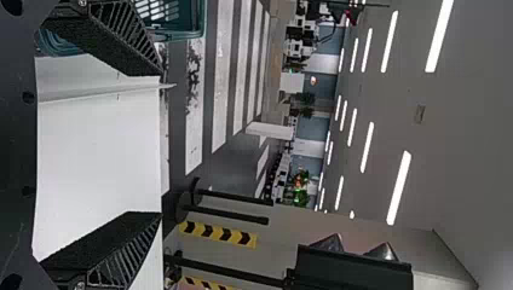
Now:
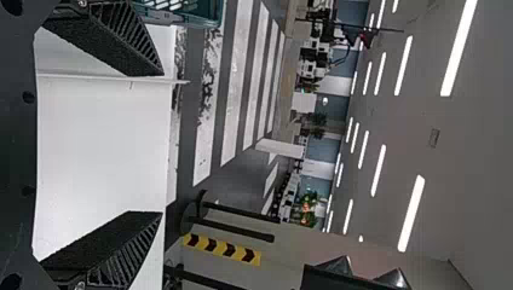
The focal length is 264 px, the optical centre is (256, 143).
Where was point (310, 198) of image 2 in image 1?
[302, 177]
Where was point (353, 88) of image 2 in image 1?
[341, 66]
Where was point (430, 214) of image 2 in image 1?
[416, 188]
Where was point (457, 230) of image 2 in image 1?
[441, 201]
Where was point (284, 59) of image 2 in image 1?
[270, 40]
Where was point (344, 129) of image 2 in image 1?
[332, 107]
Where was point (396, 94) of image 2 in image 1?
[382, 71]
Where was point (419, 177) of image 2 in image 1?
[405, 152]
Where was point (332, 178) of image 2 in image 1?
[322, 156]
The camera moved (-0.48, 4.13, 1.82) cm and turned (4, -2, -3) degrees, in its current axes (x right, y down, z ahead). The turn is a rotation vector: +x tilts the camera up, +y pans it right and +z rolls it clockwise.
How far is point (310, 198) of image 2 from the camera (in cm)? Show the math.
Same point in image 1: (302, 177)
Lens distortion: small
Without the rotation = (302, 177) rotated by (-4, 2, 3) degrees = (310, 199)
Disparity in y = 199 - 198 = 1 px, too small to triangulate
Depth by eye ~ 1079.7 cm
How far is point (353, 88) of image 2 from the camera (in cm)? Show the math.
Same point in image 1: (341, 66)
Lens distortion: small
Without the rotation = (341, 66) rotated by (-4, 2, 3) degrees = (353, 90)
Disparity in y = 90 - 88 = 2 px, too small to triangulate
Depth by eye ~ 1262.6 cm
